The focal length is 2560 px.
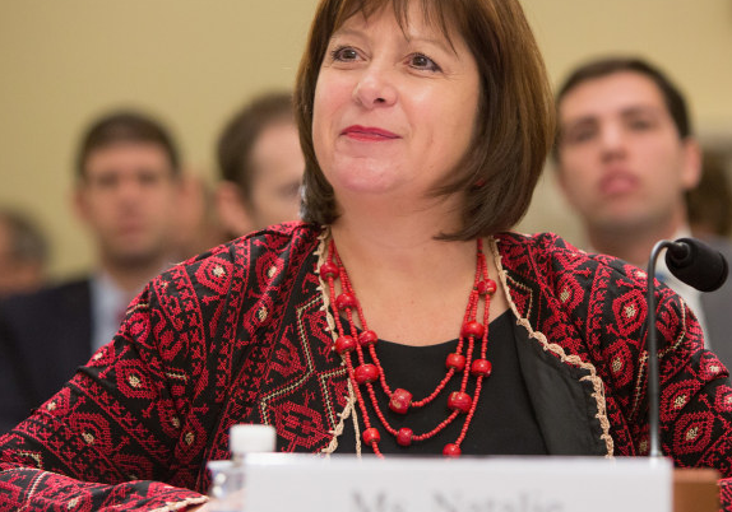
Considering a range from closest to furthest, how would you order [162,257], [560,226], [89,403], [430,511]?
1. [430,511]
2. [89,403]
3. [162,257]
4. [560,226]

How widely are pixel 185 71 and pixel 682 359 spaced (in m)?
6.19

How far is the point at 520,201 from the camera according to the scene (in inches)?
160

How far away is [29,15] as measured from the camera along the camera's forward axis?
387 inches

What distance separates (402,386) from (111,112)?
476cm

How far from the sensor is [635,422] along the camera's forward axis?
3.90 metres

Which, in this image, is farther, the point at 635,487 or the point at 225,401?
the point at 225,401

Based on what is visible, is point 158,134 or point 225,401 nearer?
point 225,401

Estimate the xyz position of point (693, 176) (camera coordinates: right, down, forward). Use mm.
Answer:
(932, -227, 7278)

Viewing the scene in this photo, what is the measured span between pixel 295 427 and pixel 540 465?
1426mm

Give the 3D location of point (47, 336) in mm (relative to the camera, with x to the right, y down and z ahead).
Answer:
(-914, 233, 7372)

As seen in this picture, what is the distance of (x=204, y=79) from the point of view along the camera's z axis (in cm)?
982

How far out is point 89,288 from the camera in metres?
7.73

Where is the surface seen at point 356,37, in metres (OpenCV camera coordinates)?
(-0.01, -0.33, 3.85)

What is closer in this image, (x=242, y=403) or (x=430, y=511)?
(x=430, y=511)

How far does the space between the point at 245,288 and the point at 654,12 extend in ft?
20.0

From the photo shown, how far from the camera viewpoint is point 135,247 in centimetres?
789

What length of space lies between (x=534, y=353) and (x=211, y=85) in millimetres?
6078

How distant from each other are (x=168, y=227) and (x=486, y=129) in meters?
4.26

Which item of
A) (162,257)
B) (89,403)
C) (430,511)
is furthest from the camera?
(162,257)

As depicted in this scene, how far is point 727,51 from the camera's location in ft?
32.1

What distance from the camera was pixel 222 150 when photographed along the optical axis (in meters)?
6.88

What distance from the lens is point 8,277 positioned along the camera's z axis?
1034cm
